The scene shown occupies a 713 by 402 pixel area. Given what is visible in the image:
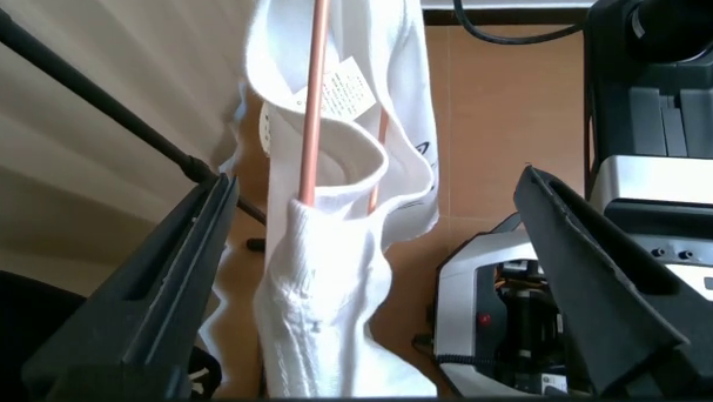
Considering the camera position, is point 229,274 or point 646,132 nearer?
point 646,132

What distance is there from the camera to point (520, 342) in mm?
962

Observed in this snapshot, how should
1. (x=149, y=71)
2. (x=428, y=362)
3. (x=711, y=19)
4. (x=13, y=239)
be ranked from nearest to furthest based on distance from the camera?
(x=711, y=19)
(x=13, y=239)
(x=149, y=71)
(x=428, y=362)

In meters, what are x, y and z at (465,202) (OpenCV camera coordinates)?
(0.369, 0.007, 1.288)

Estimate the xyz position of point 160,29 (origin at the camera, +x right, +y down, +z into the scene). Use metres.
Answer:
(-0.445, -0.389, 0.848)

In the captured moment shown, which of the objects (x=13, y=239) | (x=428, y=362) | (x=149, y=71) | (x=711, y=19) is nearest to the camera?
(x=711, y=19)

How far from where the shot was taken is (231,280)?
1319mm

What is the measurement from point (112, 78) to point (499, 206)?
1.12m

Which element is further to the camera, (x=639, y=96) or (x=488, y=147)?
(x=488, y=147)

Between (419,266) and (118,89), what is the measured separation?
3.176 feet

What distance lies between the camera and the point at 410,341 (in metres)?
1.20

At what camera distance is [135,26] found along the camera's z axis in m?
0.78

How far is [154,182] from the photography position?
91.1 cm

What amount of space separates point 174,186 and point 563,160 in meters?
1.20

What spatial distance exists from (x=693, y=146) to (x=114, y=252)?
1.00 metres

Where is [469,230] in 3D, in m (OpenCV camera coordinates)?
(0.372, 0.100, 1.259)

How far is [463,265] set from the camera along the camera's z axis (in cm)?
102.4

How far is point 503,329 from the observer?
0.98 m

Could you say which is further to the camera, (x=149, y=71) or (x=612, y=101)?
(x=149, y=71)

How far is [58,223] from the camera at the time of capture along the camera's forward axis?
2.225 ft

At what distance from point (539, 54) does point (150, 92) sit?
4.230ft

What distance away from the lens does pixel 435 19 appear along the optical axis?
1.46m

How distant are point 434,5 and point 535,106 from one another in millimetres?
522
